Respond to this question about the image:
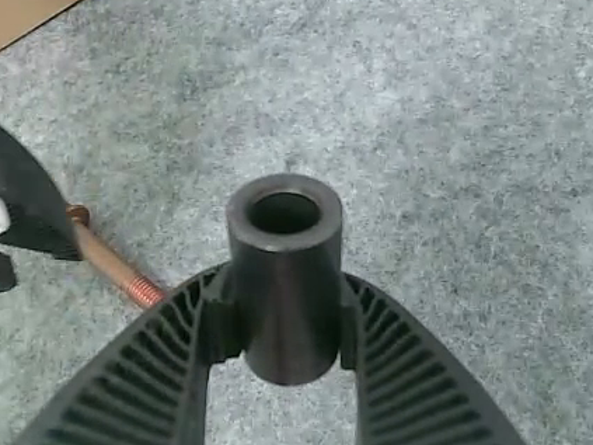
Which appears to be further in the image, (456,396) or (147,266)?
(147,266)

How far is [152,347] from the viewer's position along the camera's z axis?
103mm

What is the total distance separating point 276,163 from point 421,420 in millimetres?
180

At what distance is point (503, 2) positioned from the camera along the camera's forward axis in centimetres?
26.4

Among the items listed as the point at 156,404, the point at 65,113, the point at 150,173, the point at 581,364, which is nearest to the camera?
the point at 156,404

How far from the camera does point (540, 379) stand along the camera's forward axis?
211mm

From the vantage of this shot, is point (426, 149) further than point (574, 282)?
Yes

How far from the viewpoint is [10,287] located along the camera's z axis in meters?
0.22

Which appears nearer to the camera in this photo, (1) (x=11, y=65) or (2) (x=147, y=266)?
(2) (x=147, y=266)

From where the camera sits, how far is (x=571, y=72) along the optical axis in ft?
0.81

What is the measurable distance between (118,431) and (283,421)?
0.15 metres

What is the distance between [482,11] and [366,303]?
0.19 meters

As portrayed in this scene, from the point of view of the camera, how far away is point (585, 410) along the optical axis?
205 millimetres

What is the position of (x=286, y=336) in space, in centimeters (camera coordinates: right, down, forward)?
(-0.2, 2.0, 11.4)

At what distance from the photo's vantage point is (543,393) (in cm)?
21.0

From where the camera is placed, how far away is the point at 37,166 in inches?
7.96

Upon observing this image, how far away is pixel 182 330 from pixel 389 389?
35mm

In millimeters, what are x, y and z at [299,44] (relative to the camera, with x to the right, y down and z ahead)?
(1, -80, 280)

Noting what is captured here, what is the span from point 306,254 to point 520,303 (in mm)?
143

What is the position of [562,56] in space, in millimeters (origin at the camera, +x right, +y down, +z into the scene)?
(108, -67, 249)

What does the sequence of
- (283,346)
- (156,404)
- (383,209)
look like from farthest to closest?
(383,209) → (283,346) → (156,404)

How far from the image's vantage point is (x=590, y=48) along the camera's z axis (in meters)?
0.25

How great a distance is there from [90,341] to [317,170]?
110 millimetres
